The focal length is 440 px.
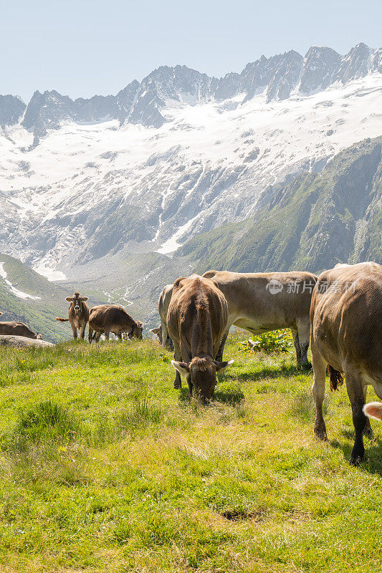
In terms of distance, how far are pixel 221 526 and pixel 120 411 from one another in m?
4.99

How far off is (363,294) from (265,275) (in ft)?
30.3

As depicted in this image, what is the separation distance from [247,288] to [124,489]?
10507mm

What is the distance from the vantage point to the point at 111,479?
6.80 meters

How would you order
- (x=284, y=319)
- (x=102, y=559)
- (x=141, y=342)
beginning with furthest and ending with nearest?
(x=141, y=342) > (x=284, y=319) > (x=102, y=559)

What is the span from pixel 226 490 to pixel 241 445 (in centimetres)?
150

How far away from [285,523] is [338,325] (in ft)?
11.0

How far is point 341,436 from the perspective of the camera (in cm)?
838

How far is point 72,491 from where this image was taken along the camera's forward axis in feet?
21.4

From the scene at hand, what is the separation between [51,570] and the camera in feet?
16.4

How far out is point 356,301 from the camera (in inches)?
286

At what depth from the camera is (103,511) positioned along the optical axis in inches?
239

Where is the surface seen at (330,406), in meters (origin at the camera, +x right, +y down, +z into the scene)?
(3.14, 2.71, 9.98)

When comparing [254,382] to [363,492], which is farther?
[254,382]

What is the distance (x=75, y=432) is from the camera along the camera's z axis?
343 inches

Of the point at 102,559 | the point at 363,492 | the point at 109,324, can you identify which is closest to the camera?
the point at 102,559

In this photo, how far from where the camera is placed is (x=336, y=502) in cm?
598

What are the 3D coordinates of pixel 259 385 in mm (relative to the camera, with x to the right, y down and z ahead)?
(1932, 2817, 12539)

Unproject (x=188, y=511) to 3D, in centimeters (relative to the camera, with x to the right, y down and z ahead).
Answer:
(-4, 297, 584)

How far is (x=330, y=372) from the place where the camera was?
9.16m

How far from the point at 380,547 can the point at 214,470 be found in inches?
101

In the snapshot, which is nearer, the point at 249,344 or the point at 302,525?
the point at 302,525
